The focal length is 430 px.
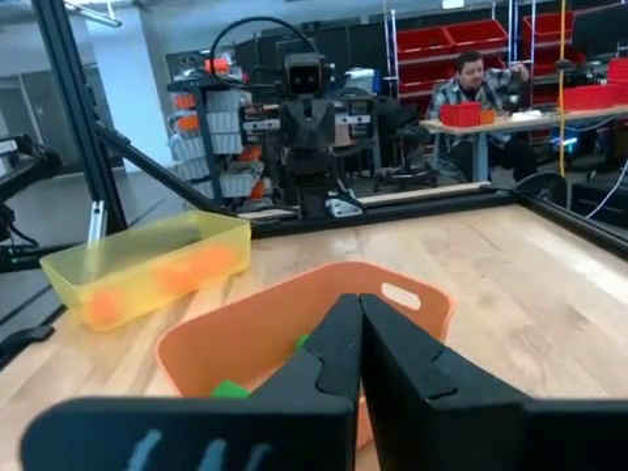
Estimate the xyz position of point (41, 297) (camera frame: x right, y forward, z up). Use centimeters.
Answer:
(-192.5, 295.6, -43.9)

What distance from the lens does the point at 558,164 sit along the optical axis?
3.269 meters

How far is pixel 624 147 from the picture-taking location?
3.498 meters

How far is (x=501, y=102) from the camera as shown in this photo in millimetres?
2610

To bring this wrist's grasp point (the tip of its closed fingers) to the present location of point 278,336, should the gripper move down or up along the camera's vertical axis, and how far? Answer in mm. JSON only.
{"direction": "down", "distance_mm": 75}

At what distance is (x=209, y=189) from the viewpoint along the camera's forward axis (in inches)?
115.54

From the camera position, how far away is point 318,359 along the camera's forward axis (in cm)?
6.9

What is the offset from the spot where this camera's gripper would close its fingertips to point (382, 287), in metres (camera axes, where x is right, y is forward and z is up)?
(0.053, 0.285, -0.029)

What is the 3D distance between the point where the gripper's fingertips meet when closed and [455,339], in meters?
0.323

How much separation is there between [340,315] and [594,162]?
4.341m

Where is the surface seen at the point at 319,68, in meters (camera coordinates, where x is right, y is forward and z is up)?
(0.008, 0.556, 0.220)

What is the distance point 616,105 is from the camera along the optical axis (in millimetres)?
2380

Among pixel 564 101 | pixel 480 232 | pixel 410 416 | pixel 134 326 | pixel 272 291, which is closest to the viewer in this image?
pixel 410 416

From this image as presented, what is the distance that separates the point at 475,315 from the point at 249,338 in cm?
23.0

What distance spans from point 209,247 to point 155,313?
110 millimetres

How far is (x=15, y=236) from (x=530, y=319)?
0.862 meters

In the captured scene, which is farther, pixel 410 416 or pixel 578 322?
pixel 578 322

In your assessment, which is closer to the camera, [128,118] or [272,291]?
[272,291]

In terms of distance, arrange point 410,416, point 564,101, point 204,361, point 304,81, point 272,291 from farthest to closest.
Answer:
point 564,101 > point 304,81 > point 272,291 > point 204,361 > point 410,416

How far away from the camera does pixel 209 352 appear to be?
35.0 centimetres

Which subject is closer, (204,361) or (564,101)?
(204,361)

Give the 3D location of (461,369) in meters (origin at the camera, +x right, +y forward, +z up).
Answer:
(0.023, 0.065, -0.021)

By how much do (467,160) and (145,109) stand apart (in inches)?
142.60

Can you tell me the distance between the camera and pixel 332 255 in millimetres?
635

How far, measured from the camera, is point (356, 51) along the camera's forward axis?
4371mm

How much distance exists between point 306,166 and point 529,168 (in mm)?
2901

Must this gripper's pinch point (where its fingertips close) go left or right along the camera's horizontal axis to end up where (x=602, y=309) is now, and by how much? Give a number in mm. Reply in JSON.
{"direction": "right", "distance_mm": 272}
